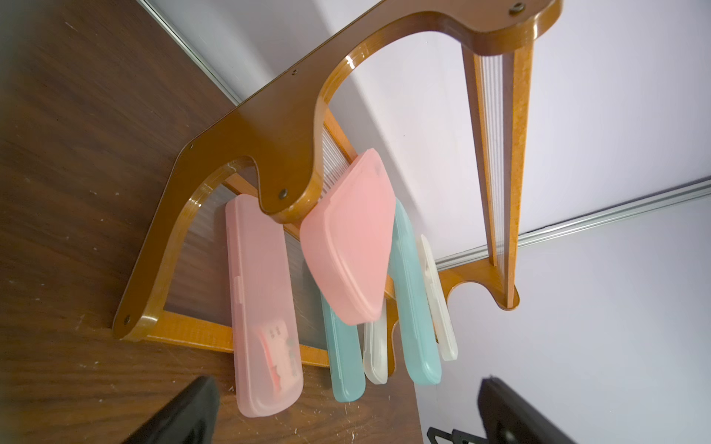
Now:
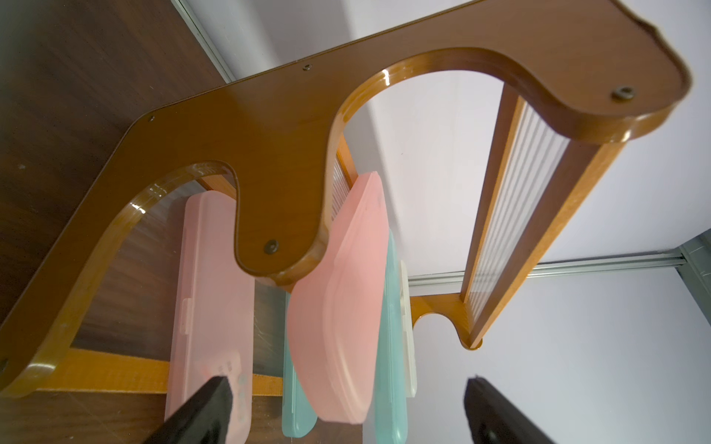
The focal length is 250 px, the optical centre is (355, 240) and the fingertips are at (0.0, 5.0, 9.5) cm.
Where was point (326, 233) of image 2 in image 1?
[319, 175]
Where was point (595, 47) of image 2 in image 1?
out of view
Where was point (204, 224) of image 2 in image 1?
[240, 219]
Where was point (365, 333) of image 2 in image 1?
[369, 259]
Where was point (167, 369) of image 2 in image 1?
[231, 332]
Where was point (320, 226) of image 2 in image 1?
[313, 172]
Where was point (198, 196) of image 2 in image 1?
[233, 200]
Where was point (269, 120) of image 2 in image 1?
[271, 116]
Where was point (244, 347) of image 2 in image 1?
[287, 317]
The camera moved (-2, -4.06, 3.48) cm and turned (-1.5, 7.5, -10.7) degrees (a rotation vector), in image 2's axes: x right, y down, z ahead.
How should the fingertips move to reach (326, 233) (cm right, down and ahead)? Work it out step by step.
In image 1: (319, 175)
Lens distortion: small
Without the rotation = (319, 175) rotated by (1.5, -7.5, 10.7) degrees = (298, 157)
Shift in y = 157 - 233 = -76 px
Pixels from centre = 157 - 240 = -83 px
Depth = (focal length * move down - pixels from centre * move ahead) / shift = (250 * (-4.06) - (-83) * 3.48) / (-76) = (-1015 - (-288.84)) / (-76) = -726.16 / (-76) = 9.6 cm
Right of the camera = (x - centre x) * depth / focal length = (326 - 355) * 9.6 / 250 = -1.1 cm
Down from the camera = (y - centre y) * depth / focal length = (233 - 240) * 9.6 / 250 = -0.3 cm
From the fingertips = (right, down, depth) - fingertips = (-1.1, -0.3, 9.6) - (0.0, 5.0, 9.5) = (-1.1, -5.3, 0.1) cm
Is that point where the fingertips would close? no
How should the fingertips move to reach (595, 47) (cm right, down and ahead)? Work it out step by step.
In image 1: out of view, so can't triangulate
Estimated depth: about 10.1 cm
Right of the camera: about 9.7 cm
Down from the camera: about -7.3 cm
From the fingertips = (right, down, depth) - fingertips = (9.7, -7.3, 10.1) - (0.0, 5.0, 9.5) = (9.7, -12.3, 0.6) cm
Is that point where the fingertips would close? no
